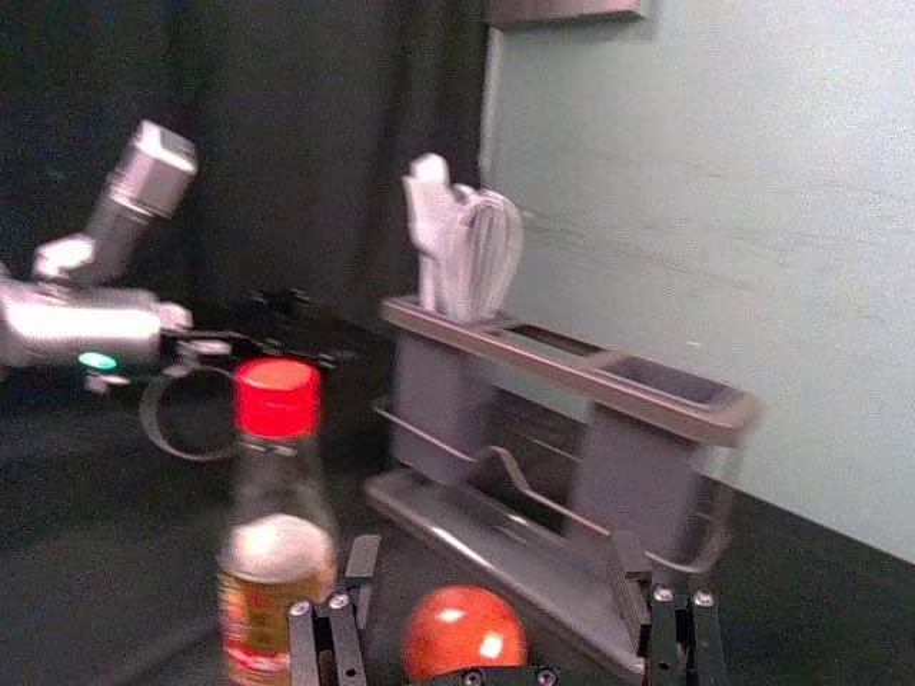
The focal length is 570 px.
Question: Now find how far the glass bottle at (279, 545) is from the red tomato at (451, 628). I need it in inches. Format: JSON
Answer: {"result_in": 4.5}

